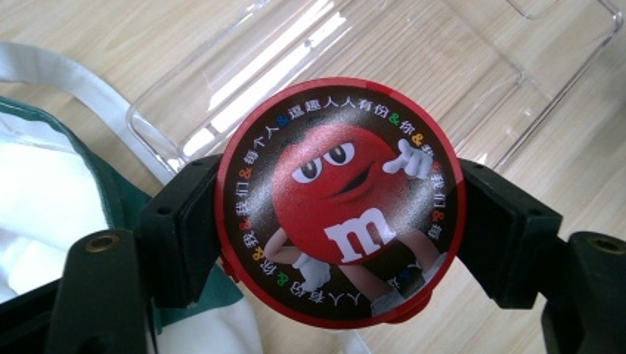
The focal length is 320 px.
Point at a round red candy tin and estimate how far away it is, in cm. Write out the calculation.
Position in the image: (340, 189)
Edges: (340, 78), (340, 328)
Apparent size = 328 - 78 = 250 px
True size ~ 5.8 cm
Depth = focal length * true size / apparent size = 320 * 5.8 / 250 = 7.4 cm
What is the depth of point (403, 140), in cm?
7.5
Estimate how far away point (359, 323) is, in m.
0.073
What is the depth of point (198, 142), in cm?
24.1
